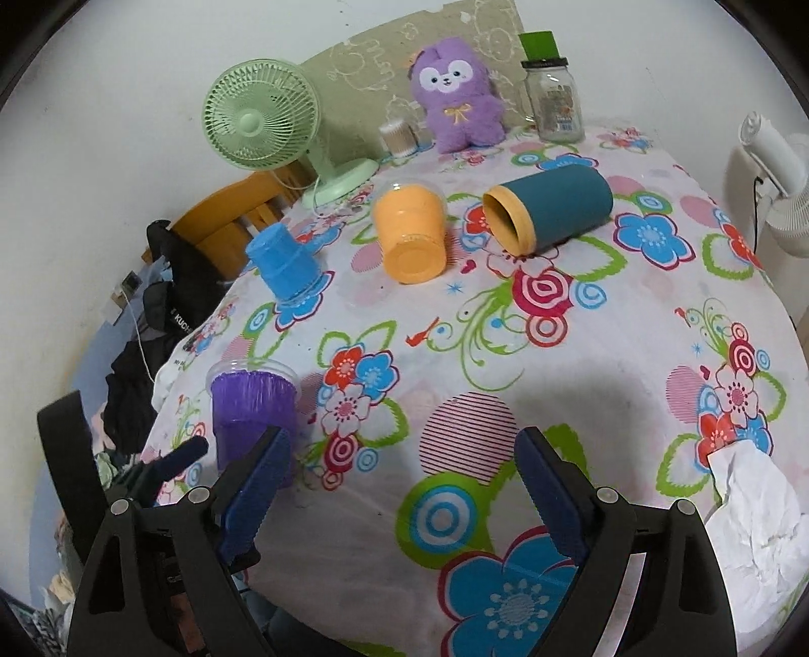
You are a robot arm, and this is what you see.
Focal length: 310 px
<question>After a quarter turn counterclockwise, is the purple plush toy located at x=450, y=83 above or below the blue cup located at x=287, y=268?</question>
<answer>above</answer>
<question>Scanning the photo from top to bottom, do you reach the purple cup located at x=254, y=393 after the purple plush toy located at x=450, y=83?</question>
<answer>yes</answer>
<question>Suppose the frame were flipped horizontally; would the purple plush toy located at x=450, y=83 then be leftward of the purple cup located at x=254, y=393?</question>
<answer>yes</answer>
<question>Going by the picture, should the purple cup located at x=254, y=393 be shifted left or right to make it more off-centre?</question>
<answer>left</answer>
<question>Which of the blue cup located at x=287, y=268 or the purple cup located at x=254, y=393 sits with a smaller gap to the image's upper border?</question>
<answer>the blue cup</answer>
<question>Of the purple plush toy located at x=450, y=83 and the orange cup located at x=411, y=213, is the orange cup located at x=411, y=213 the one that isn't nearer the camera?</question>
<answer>no</answer>
